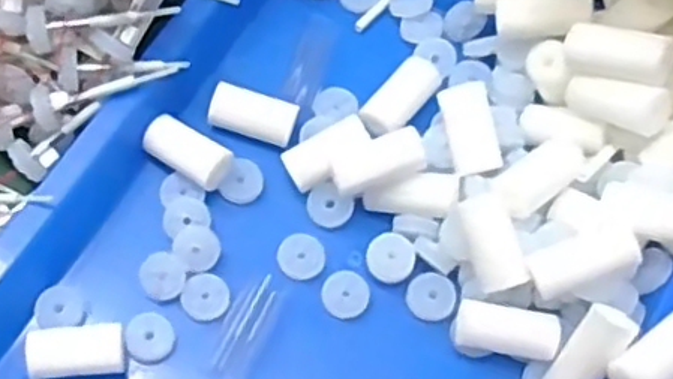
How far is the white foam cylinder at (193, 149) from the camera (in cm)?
40.5
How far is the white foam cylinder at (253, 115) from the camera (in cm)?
41.6
